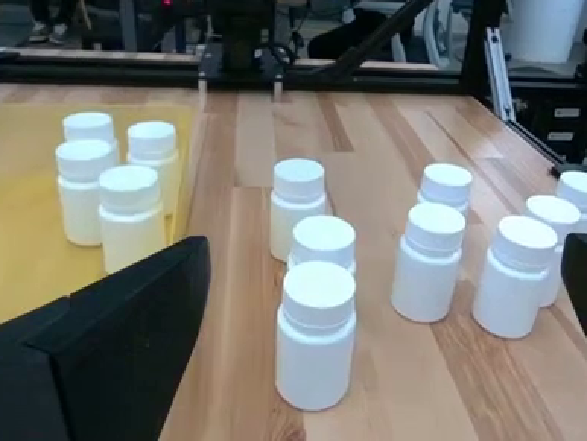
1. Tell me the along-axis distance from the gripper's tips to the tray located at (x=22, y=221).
9.7 inches
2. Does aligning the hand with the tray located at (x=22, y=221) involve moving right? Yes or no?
No
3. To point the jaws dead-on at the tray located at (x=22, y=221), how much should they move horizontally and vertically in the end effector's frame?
Left: 10.4 inches, then down: 4.4 inches
